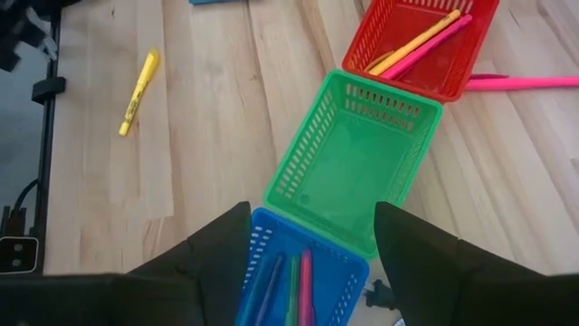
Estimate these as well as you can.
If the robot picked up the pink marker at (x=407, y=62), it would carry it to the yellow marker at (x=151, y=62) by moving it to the left in the frame.
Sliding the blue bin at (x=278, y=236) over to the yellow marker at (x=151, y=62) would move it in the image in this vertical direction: up.
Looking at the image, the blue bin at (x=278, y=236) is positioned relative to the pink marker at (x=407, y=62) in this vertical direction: down.
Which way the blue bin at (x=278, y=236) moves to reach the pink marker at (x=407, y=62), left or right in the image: right.
